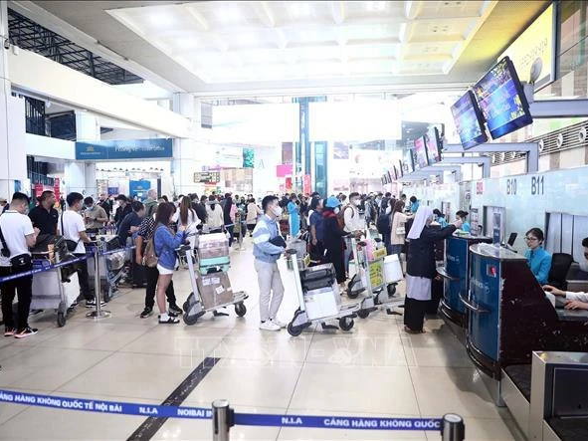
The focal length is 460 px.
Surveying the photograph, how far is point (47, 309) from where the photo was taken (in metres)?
6.74

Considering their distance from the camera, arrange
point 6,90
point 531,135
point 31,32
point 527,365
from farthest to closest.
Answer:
point 31,32, point 531,135, point 6,90, point 527,365

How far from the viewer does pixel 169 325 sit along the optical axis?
6152mm

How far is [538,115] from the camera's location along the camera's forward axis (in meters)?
5.91

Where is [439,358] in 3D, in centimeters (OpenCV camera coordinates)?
(151, 144, 472)

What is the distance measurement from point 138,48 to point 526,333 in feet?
42.7

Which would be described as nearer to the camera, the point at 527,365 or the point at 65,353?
the point at 527,365

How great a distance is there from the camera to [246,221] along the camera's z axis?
17.0 m

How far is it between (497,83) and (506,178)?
204 centimetres

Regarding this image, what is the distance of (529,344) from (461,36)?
1090 cm

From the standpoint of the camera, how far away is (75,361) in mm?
4659

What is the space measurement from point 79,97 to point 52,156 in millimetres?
8536

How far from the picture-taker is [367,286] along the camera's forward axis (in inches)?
256

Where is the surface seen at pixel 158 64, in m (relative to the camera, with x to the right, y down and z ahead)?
(-4.39, -5.07, 14.79)

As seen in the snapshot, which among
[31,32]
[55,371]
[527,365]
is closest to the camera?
[527,365]

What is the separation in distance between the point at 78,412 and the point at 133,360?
1123 mm

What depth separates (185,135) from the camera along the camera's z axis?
1847 centimetres

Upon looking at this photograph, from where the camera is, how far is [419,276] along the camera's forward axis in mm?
5439

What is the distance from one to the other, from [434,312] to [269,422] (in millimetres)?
5039

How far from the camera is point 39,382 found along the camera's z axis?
162 inches

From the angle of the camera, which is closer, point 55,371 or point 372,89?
point 55,371

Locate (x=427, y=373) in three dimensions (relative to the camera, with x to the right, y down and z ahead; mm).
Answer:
(1261, 1449, 4297)

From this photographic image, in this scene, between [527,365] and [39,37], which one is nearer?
[527,365]
